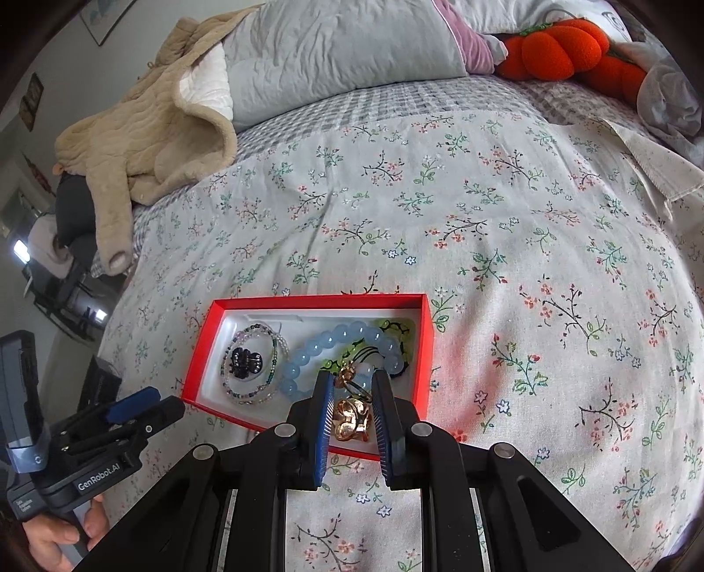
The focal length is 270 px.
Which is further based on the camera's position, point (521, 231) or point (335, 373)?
point (521, 231)

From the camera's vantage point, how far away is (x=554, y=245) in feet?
0.605

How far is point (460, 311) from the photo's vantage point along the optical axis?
196 millimetres

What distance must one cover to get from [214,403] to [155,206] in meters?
0.694

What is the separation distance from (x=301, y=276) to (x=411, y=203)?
0.476 ft

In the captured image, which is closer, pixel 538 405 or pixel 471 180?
pixel 538 405

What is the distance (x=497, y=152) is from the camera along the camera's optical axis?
0.845 ft

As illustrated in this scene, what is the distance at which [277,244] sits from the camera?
318 millimetres

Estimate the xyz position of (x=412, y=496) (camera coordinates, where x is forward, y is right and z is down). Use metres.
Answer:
(0.143, 0.038, 0.121)

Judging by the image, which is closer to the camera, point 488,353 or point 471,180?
point 488,353

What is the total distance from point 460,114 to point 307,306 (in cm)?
33.8

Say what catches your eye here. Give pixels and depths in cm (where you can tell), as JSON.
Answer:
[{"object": "red box", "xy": [429, 352]}, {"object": "blue bracelet", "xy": [308, 348]}, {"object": "bed", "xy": [440, 211], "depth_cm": 25.9}, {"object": "green charm", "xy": [392, 328], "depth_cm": 16.1}, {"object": "black clip", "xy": [243, 363], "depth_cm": 18.8}, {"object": "thin bead strand", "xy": [260, 392]}]

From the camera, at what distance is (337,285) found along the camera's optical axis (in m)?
0.242

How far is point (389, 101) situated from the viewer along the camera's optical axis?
379 mm

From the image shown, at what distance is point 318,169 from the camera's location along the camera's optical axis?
1.137 feet

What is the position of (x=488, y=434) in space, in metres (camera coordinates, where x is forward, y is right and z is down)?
(0.146, 0.086, 0.080)

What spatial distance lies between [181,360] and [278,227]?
0.218m

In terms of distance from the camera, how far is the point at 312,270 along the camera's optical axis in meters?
0.260
